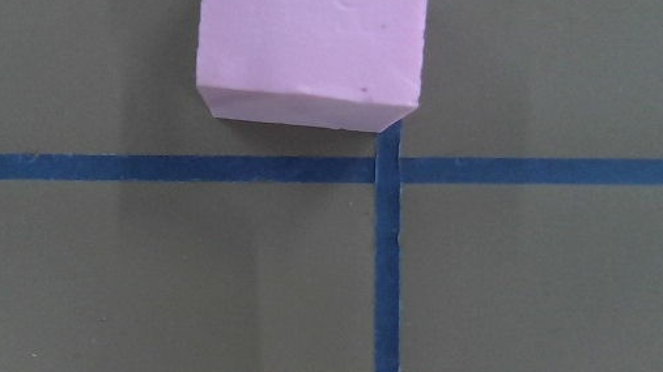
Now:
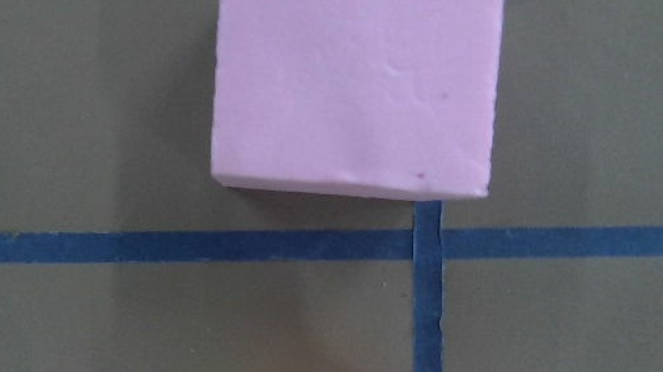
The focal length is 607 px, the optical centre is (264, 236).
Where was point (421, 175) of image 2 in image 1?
[365, 89]
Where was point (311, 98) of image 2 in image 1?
[277, 26]
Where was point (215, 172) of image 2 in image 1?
[200, 87]
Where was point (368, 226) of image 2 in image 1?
[335, 154]
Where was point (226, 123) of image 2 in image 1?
[209, 45]
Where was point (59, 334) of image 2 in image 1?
[72, 241]
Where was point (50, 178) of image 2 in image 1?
[66, 108]
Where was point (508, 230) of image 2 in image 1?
[455, 159]
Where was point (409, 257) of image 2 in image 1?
[371, 181]
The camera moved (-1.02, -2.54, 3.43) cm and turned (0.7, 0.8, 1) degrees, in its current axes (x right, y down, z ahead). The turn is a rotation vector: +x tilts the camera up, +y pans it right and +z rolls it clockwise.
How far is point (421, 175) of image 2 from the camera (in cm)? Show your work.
In image 1: (365, 89)
Lens distortion: small
Without the rotation = (365, 89) rotated by (-0.7, -0.8, -1) degrees = (354, 95)
Disparity in y = 95 − 175 = -80 px
Pixels from centre = 95 − 236 = -141 px
Depth = (focal length × move down − pixels from centre × move ahead) / disparity = (607 × (-2.54) − (-141) × 3.43) / (-80) = (-1541.78 − (-483.63)) / (-80) = -1058.15 / (-80) = 13.2 cm
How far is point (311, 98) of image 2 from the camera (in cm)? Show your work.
In image 1: (277, 26)
Lens distortion: small
Without the rotation = (277, 26) rotated by (-0.7, -0.8, -1) degrees = (265, 34)
Disparity in y = 34 − 98 = -64 px
Pixels from centre = 34 − 236 = -202 px
Depth = (focal length × move down − pixels from centre × move ahead) / disparity = (607 × (-2.54) − (-202) × 3.43) / (-64) = (-1541.78 − (-692.86)) / (-64) = -848.92 / (-64) = 13.3 cm
